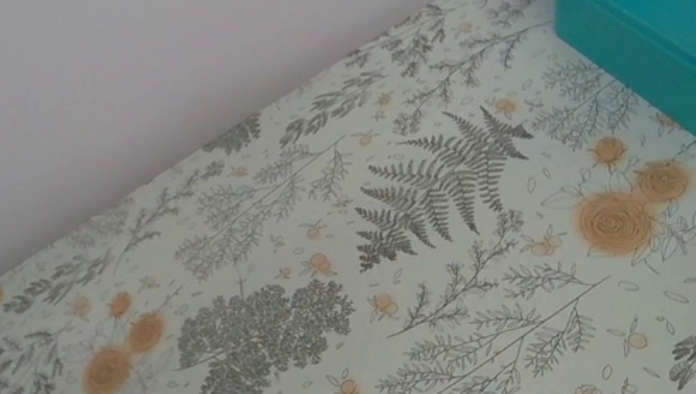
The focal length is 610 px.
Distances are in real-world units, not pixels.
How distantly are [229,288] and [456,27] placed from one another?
28.9 centimetres

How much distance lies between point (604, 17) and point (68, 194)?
1.449 feet

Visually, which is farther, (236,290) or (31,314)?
(31,314)

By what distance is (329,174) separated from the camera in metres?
0.48

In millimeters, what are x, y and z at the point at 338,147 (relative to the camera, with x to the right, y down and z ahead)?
(-9, -39, 493)

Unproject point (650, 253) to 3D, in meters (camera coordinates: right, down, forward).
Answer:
(0.179, 0.034, 0.381)

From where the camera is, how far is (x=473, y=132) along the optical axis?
0.47m

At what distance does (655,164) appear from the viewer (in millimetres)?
413

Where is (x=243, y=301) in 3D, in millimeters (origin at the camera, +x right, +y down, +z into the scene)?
(-76, 76, 436)

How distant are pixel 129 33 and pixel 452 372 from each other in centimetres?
33.1

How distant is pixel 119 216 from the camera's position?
516mm

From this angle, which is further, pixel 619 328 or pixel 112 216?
pixel 112 216

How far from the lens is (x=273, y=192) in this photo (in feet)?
1.59

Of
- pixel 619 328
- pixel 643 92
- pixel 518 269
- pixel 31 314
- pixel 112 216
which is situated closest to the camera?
pixel 619 328

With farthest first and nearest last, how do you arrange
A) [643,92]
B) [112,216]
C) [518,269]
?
1. [112,216]
2. [643,92]
3. [518,269]

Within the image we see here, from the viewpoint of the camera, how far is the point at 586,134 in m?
0.44

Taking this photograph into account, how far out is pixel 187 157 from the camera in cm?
55.2

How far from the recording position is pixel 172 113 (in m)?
0.52

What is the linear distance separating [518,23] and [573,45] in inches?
2.08

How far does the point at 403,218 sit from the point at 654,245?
0.16 m

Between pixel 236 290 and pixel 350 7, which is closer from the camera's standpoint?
pixel 236 290

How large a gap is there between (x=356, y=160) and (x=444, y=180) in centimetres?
7.2

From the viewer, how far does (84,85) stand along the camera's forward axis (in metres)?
0.46
